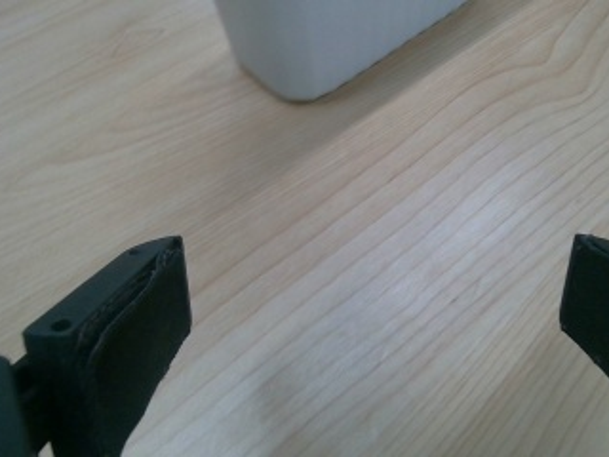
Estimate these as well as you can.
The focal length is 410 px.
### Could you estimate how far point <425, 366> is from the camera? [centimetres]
Relative to the camera, point <425, 366> sits at a depth of 14.2 cm.

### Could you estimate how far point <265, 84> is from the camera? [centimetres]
Relative to the camera, point <265, 84> sits at a depth of 20.7 cm.

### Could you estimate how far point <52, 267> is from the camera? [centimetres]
Relative to the camera, point <52, 267> sits at a depth of 17.9 cm.

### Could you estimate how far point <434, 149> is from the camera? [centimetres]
Relative to the camera, point <434, 149> sits at a depth of 18.4 cm.

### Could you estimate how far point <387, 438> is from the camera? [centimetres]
Relative to the camera, point <387, 438> sits at a depth of 13.3 cm.

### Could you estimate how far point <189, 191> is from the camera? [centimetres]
Relative to the camera, point <189, 191> sits at a depth of 18.9 cm.

